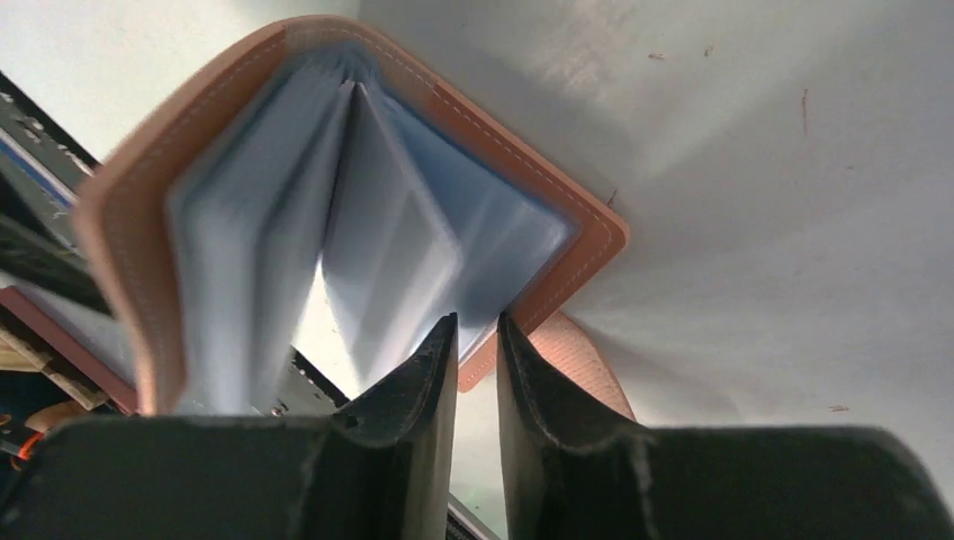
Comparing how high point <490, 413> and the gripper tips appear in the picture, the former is lower.
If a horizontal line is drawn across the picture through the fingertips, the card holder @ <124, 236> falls above it.
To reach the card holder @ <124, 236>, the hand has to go left.
